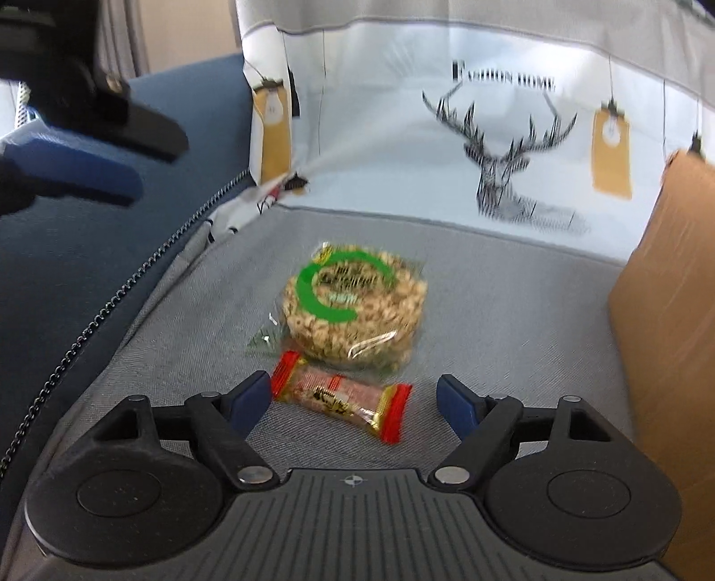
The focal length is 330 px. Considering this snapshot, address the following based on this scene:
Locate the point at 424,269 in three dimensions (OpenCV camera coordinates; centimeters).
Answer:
(5.1, -2.2, 23.6)

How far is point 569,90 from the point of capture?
275mm

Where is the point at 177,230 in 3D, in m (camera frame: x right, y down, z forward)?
(-0.141, -0.056, 0.237)

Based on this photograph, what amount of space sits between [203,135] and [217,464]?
0.274m

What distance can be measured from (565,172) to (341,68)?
29.5 centimetres

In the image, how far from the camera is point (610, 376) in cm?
15.8

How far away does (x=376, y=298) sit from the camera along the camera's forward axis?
182mm

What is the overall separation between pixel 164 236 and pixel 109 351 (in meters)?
0.097

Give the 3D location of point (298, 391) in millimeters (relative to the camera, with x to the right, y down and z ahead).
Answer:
(-27, 44, 158)

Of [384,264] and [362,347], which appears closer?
[362,347]

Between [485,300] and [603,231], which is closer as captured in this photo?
[485,300]

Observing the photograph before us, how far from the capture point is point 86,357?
0.160 metres

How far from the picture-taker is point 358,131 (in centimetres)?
35.7

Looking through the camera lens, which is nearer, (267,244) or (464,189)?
(267,244)

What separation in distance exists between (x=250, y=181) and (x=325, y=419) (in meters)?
0.273

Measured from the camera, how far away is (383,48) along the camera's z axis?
1.037ft

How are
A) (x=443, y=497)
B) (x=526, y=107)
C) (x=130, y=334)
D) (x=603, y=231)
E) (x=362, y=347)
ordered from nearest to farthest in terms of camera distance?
(x=443, y=497) → (x=362, y=347) → (x=130, y=334) → (x=603, y=231) → (x=526, y=107)

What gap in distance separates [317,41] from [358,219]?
261mm

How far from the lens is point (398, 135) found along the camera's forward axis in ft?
1.123

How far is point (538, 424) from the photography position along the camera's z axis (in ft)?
0.261

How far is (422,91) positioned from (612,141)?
0.246 metres

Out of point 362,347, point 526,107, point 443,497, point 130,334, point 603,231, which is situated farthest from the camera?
point 526,107

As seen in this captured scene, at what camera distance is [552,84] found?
0.279 meters
